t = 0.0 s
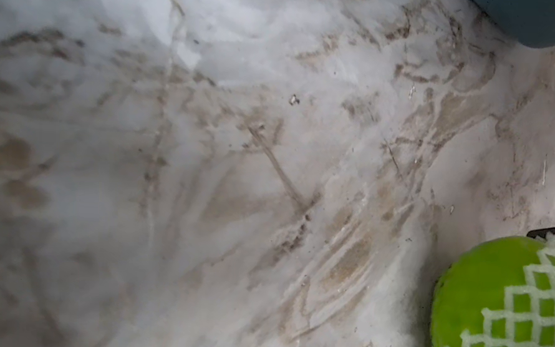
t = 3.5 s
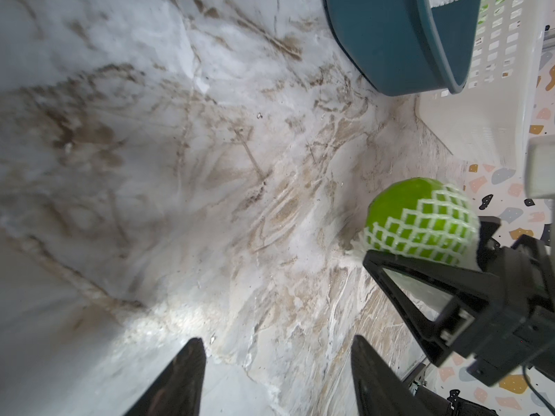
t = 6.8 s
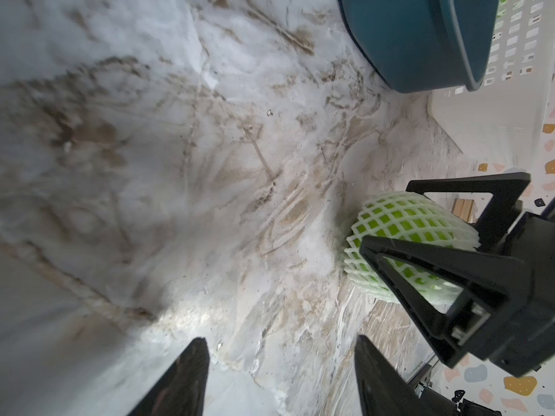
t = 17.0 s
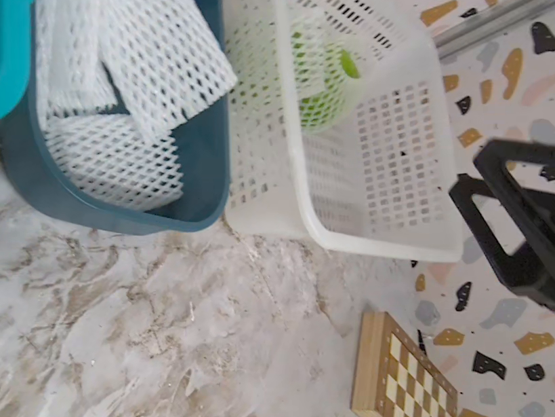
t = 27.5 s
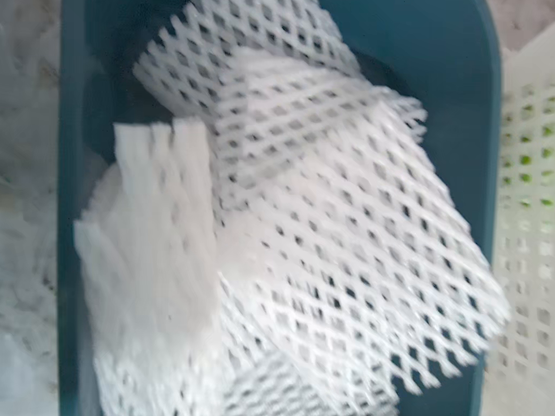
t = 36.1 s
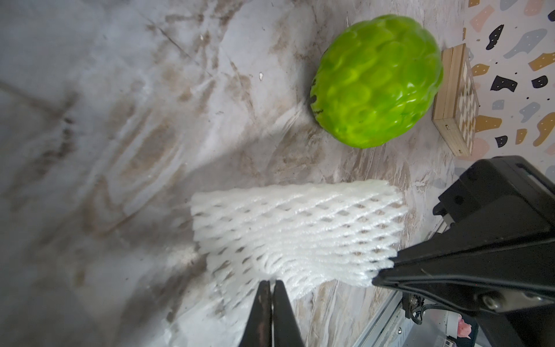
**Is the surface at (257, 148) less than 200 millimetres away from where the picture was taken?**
yes

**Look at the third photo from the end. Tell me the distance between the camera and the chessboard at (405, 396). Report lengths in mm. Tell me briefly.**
I'd say 611 millimetres.

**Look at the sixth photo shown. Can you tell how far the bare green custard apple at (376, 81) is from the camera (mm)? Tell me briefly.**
It's 103 millimetres away.

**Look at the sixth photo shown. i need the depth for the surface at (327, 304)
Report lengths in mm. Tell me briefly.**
I'd say 184 millimetres.

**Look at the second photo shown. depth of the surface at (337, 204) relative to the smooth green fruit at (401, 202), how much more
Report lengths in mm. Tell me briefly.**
Roughly 36 millimetres farther from the camera.

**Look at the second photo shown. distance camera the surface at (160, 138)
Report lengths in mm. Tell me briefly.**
Maybe 105 millimetres.

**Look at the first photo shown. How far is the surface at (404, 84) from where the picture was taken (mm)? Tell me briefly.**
Looks like 181 millimetres.

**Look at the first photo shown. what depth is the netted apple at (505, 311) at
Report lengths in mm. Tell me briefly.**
Roughly 145 millimetres.

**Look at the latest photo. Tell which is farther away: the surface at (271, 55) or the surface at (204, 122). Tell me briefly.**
That would be the surface at (271, 55).

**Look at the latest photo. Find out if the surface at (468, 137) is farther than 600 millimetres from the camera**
no

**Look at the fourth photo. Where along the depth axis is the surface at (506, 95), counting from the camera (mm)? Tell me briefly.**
About 837 millimetres from the camera.

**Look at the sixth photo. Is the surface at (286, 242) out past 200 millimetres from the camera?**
no

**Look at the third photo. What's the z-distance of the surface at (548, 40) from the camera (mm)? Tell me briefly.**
The surface at (548, 40) sits about 200 millimetres away.

